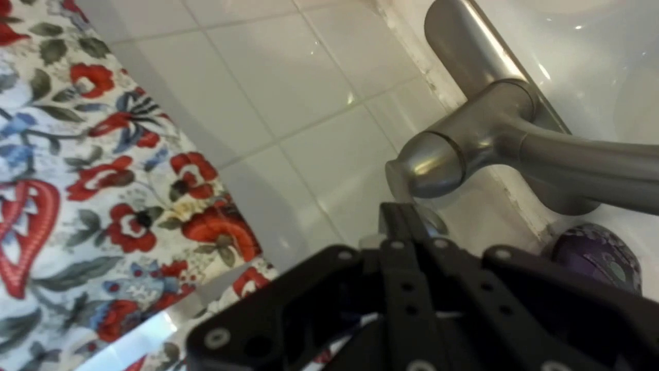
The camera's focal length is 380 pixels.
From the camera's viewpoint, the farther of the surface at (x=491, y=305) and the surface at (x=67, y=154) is the surface at (x=67, y=154).
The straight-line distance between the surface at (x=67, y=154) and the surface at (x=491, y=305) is 173 millimetres.
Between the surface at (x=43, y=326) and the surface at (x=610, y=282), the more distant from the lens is the surface at (x=610, y=282).
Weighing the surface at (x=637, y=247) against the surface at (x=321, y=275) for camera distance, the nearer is the surface at (x=321, y=275).
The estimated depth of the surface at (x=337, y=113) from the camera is 344 millimetres.
